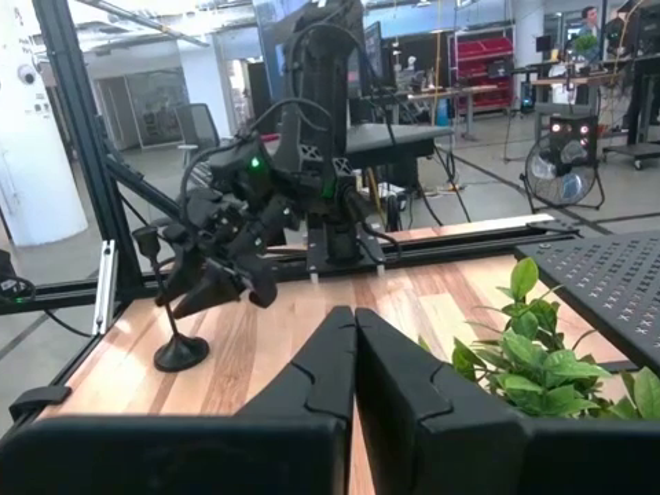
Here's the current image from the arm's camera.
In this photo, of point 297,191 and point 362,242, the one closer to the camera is point 297,191.
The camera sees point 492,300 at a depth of 586 millimetres.
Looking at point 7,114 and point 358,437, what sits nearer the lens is point 358,437.
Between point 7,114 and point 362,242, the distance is 3697 millimetres.
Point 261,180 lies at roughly 561 millimetres from the camera.
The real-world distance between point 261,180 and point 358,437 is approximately 323 millimetres.
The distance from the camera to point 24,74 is 3251 millimetres.
